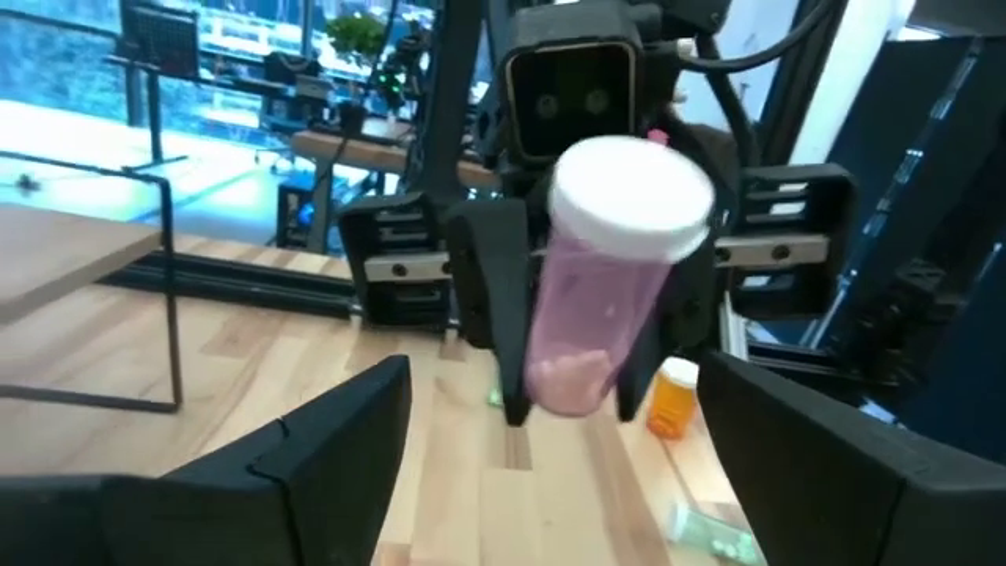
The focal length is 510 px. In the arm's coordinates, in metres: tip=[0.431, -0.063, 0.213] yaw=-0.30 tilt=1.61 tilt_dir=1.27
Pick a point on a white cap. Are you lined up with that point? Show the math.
White cap: at (629, 198)
Spot straight below the gripper: (555, 376)
Offset right in the picture ≈ 0.002 m
Offset up in the picture ≈ -0.010 m, ignoring height (the point only appears above the landing spot because of the viewpoint)
Picture right, in the arm's axes = (cos(yaw), sin(yaw)) = (cos(-0.30), sin(-0.30)) = (0.955, -0.296)
Picture up, in the arm's axes = (-sin(yaw), cos(yaw)) = (0.296, 0.955)
Move = offset right × picture right + offset up × picture up = 0.002 × (0.955, -0.296) + (-0.010) × (0.296, 0.955) = (-0.001, -0.010) m
Target = tip + move = (0.431, -0.063) + (-0.001, -0.010) = (0.430, -0.073) m
Length of the move = √((-0.001)² + (-0.010)²) = 0.010 m
Lined up (within 0.02 m)? 0.010 < 0.02, so yes
